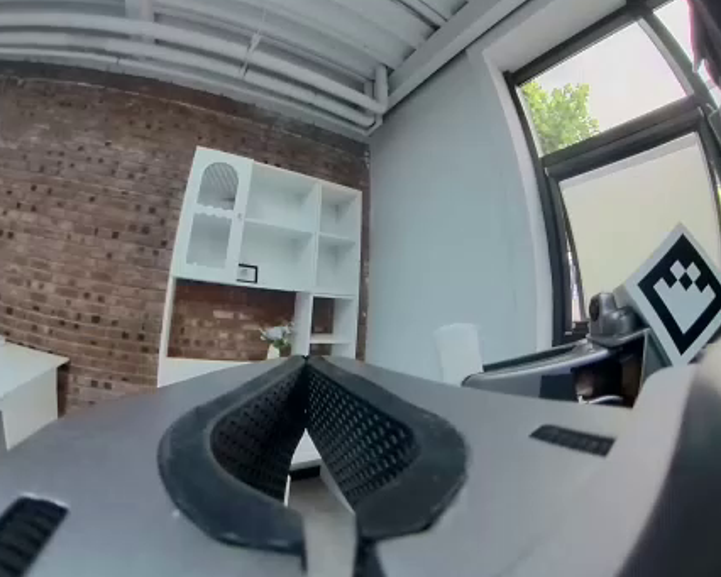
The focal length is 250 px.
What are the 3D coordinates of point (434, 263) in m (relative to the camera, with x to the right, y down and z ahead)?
(0.437, -0.140, 1.530)

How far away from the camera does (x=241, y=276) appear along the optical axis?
1.298 m

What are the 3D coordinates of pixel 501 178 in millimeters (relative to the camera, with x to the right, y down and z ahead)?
(737, -513, 1179)

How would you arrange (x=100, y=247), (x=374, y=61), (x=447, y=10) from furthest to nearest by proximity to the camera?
(x=374, y=61) → (x=447, y=10) → (x=100, y=247)

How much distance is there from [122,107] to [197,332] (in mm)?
1477

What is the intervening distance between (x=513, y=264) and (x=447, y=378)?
1140 millimetres

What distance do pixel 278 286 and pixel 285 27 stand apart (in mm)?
1703

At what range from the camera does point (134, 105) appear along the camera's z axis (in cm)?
89.0

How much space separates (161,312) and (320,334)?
936 mm

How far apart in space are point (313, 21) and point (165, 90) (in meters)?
1.111

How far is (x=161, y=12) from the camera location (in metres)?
0.672

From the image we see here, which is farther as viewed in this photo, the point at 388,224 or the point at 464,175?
the point at 388,224

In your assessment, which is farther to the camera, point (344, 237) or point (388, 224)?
point (388, 224)

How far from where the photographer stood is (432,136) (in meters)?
1.497

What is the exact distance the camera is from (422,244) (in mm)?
1594

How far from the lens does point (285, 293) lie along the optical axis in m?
1.551

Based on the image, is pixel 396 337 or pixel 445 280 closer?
pixel 445 280

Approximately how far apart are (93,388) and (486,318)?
6.628 feet

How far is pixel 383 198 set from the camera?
1.866 meters

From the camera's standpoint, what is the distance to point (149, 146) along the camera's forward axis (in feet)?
3.258

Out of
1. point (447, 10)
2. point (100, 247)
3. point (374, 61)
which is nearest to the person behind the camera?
point (100, 247)

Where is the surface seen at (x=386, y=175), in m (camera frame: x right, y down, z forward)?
(0.226, -0.850, 1.839)

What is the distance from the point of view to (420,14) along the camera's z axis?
3.559 ft
